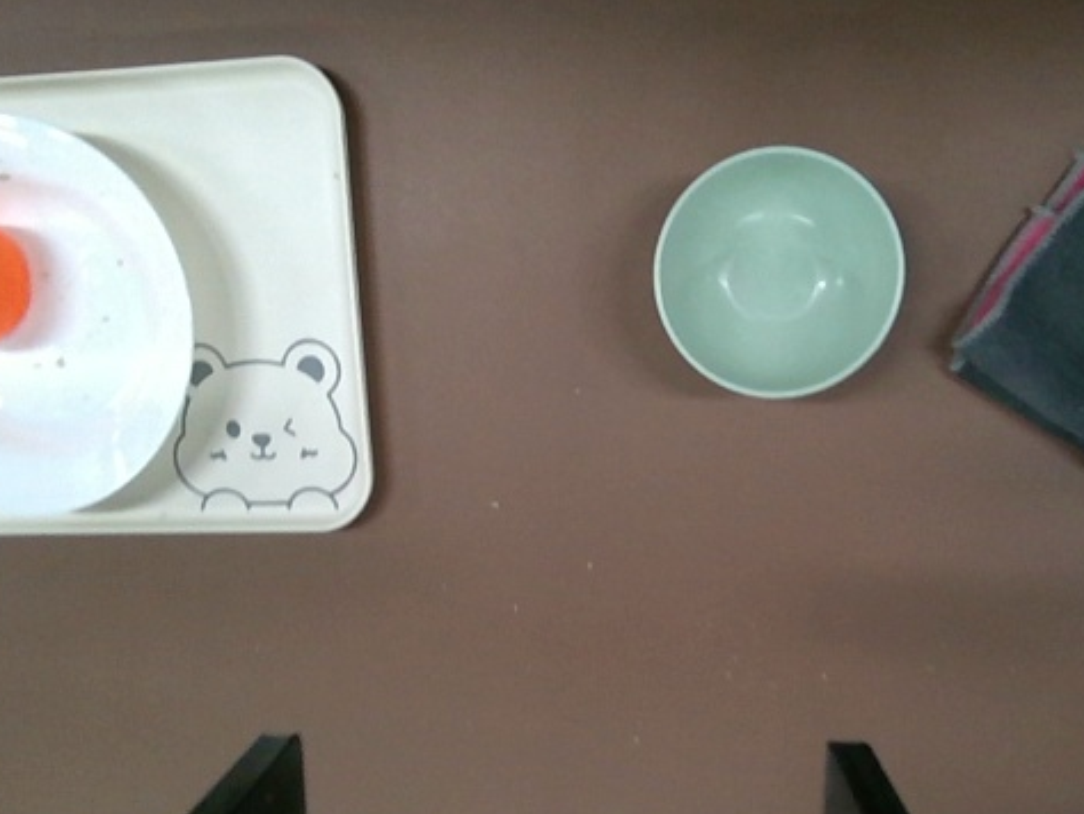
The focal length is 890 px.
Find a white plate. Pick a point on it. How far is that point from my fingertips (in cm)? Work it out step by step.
Where the fingertips would meet: pixel (572, 762), depth ≈ 16.4 cm
White plate: pixel (33, 424), depth ≈ 54.0 cm
Forward = object depth − fingertip depth = 54.0 − 16.4 = 37.6 cm
Right of the fingertips ≈ -35.7 cm
Down from the fingertips ≈ -7.0 cm
Distance = √(forward² + right² + down²) = √(37.6² + (-35.7)² + (-7.0)²) = 52.3 cm
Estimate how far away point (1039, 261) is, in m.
0.45
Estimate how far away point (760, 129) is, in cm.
47.1
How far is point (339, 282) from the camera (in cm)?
50.7
